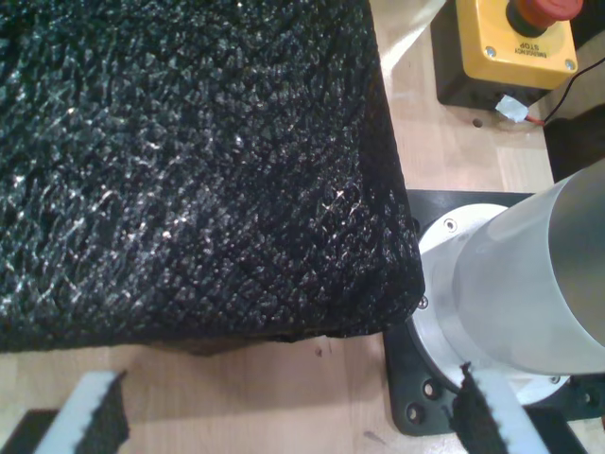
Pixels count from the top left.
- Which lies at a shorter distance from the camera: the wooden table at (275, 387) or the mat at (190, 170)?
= mat
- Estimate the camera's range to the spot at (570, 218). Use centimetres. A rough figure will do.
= 25
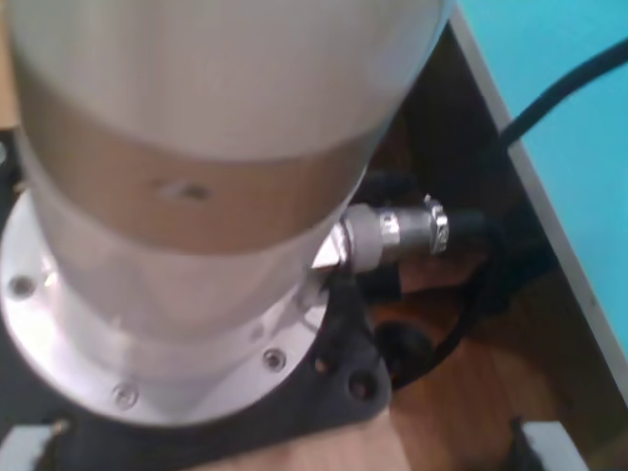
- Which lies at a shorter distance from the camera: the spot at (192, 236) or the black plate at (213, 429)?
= spot at (192, 236)
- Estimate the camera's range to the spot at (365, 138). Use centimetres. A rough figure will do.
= 13
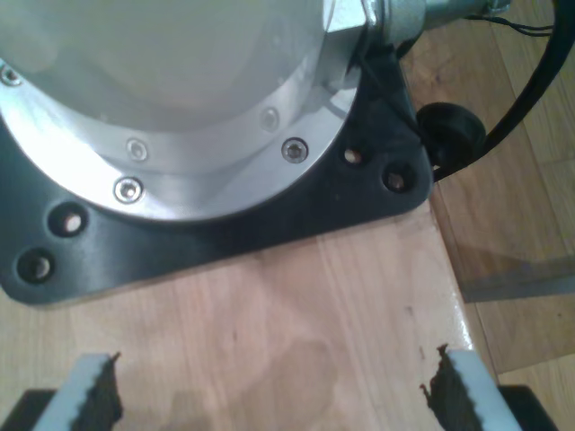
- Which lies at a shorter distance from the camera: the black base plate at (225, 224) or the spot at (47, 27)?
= spot at (47, 27)
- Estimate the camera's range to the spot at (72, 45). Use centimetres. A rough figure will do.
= 8
